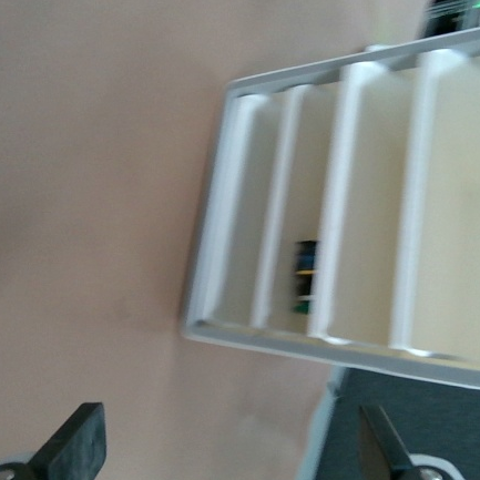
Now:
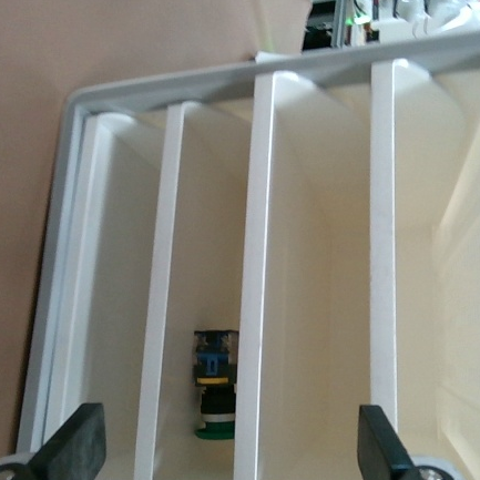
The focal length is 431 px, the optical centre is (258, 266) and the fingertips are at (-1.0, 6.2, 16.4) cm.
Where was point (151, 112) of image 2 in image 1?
[278, 93]
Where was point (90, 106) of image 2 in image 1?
[239, 91]
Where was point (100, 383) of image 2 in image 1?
[233, 271]
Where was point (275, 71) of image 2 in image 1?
[358, 63]
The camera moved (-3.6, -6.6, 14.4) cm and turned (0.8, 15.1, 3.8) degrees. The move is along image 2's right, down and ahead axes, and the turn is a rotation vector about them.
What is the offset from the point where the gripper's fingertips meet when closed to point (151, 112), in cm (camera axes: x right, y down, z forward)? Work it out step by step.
In image 1: (278, 93)
Lens distortion: small
Without the rotation = (278, 93) rotated by (-0.8, -15.1, -3.8) degrees = (151, 98)
Disparity in y = 98 − 112 = -14 px
Pixels from centre = 98 − 266 = -168 px
Depth = (focal length × move down − pixels from centre × move ahead) / disparity = (431 × (-6.6) − (-168) × 14.4) / (-14) = (-2844.6 − (-2419.2)) / (-14) = -425.4 / (-14) = 30.4 cm
Right of the camera = (x − centre x) × depth / focal length = (151 − 258) × 30.4 / 431 = -7.5 cm
Down from the camera = (y − centre y) × depth / focal length = (112 − 266) × 30.4 / 431 = -10.9 cm
From the fingertips = (right, down, depth) − fingertips = (-7.5, -10.9, 30.4) − (-1.0, 6.2, 16.4) = (-6.5, -17.1, 14.0) cm
Is that point where the fingertips would close? no
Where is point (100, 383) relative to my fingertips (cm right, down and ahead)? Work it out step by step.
In image 1: (233, 271)
Lens distortion: small
Without the rotation = (233, 271) rotated by (-0.8, -15.1, -3.8) degrees = (115, 283)
Disparity in y = 283 − 383 = -100 px
Pixels from centre = 283 − 266 = 17 px
Depth = (focal length × move down − pixels from centre × move ahead) / disparity = (431 × (-6.6) − 17 × 14.4) / (-100) = (-2844.6 − 244.8) / (-100) = -3089.4 / (-100) = 30.9 cm
Right of the camera = (x − centre x) × depth / focal length = (100 − 258) × 30.9 / 431 = -11.3 cm
Down from the camera = (y − centre y) × depth / focal length = (383 − 266) × 30.9 / 431 = 8.4 cm
From the fingertips = (right, down, depth) − fingertips = (-11.3, 8.4, 30.9) − (-1.0, 6.2, 16.4) = (-10.3, 2.2, 14.5) cm
Is that point where the fingertips would close? no
